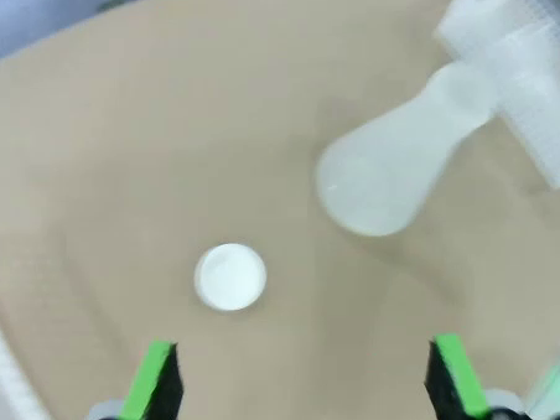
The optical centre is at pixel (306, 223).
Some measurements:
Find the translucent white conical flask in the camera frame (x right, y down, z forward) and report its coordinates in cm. 7.2, -5.0, 38.7
